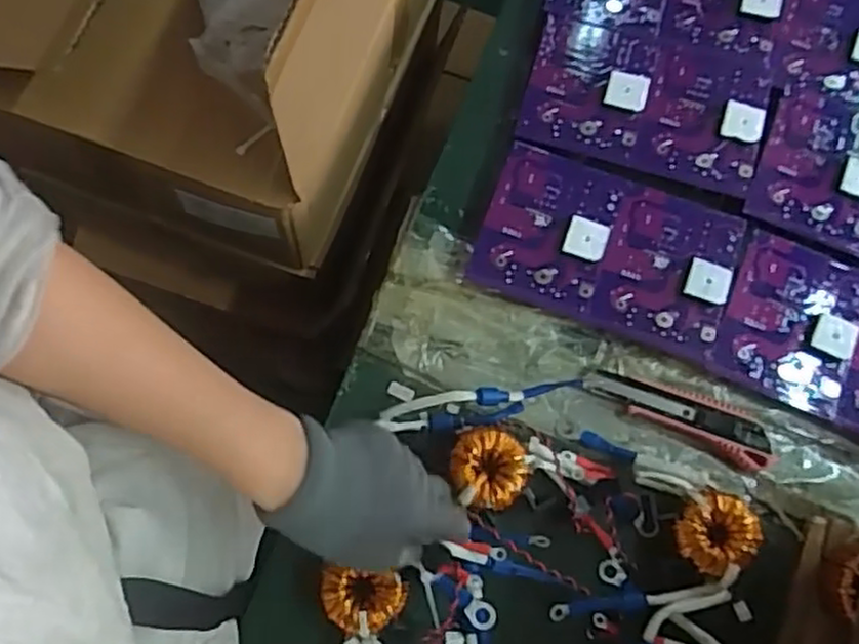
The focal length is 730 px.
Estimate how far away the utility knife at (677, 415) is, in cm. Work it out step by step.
Edge pixels: (595, 369), (770, 458)
True size across the line of sight ≈ 15.3 cm
Size in the image = sqrt((770 - 595)^2 + (458 - 369)^2) = 196 px
Depth = focal length * true size / size in the image = 730 * 15.3 / 196 = 57.0 cm
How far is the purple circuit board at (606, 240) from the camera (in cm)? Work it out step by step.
Edge pixels: (485, 211), (729, 297)
True size across the line of sight ≈ 20.8 cm
Size in the image = sqrt((729 - 485)^2 + (297 - 211)^2) = 259 px
Depth = focal length * true size / size in the image = 730 * 20.8 / 259 = 58.6 cm
